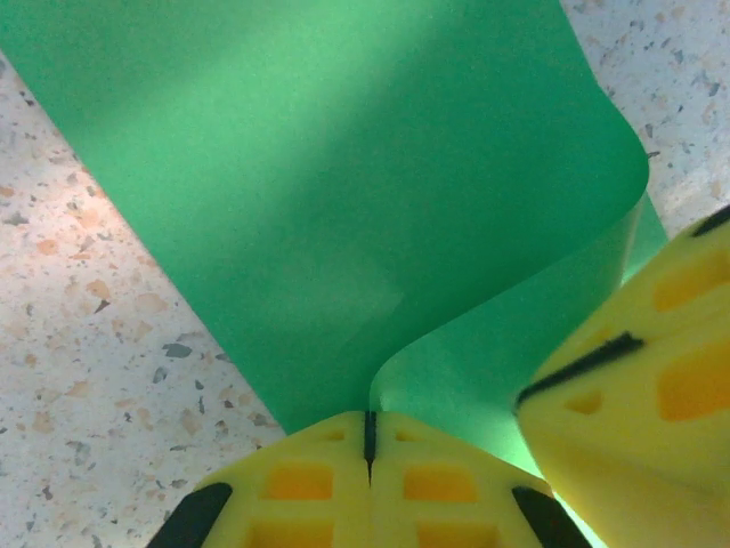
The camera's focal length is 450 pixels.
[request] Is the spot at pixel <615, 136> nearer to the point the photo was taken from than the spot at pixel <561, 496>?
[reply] no
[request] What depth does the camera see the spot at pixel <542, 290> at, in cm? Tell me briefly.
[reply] It's 9.7 cm away.
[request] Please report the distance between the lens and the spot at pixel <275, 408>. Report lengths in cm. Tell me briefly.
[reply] Around 9.1 cm.
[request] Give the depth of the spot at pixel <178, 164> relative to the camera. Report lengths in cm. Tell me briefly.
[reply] 8.2 cm, roughly.
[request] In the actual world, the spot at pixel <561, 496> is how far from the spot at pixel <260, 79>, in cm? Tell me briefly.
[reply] Best guess: 8.6 cm.
